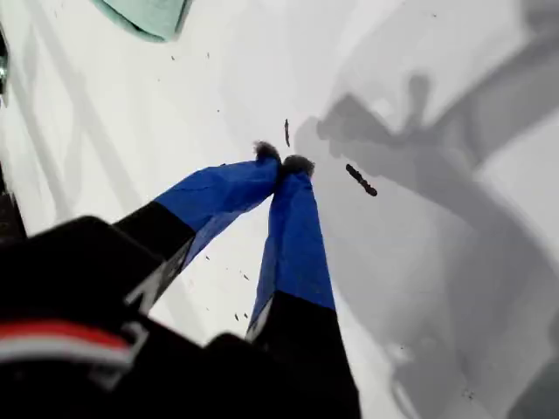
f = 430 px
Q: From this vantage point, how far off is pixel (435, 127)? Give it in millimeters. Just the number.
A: 152
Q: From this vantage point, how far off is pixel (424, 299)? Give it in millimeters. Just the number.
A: 174
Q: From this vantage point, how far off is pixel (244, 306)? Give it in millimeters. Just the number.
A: 253
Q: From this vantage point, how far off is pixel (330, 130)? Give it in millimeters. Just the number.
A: 186
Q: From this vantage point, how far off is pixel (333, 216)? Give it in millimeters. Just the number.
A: 197
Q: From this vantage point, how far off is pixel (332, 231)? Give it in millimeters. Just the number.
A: 200
